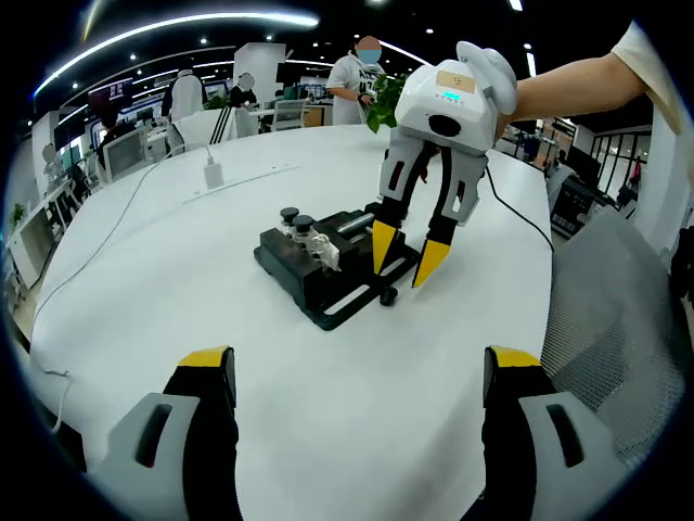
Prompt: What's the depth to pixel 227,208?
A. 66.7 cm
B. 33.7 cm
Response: B.

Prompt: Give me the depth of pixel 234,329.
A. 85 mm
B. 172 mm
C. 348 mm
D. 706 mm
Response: B.

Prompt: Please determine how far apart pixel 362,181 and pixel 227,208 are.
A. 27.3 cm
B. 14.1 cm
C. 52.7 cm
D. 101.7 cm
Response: A.

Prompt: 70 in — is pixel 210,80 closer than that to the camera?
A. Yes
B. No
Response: B.

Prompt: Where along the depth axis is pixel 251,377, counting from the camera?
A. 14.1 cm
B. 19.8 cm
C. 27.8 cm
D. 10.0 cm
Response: A.

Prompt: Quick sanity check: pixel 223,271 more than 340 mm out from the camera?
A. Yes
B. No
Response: B.

